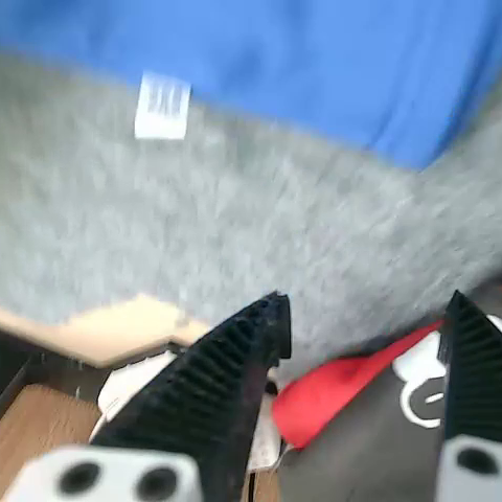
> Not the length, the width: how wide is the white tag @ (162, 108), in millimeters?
19 millimeters or so.
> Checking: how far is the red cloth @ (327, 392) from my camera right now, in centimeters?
About 21.3 centimeters from the camera.
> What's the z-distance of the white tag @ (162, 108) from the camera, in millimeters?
It's 172 millimeters away.
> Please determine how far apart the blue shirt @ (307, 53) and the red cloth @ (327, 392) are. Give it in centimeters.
I get 14.1 centimeters.
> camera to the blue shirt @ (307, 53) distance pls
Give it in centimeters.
Its depth is about 15.4 centimeters.
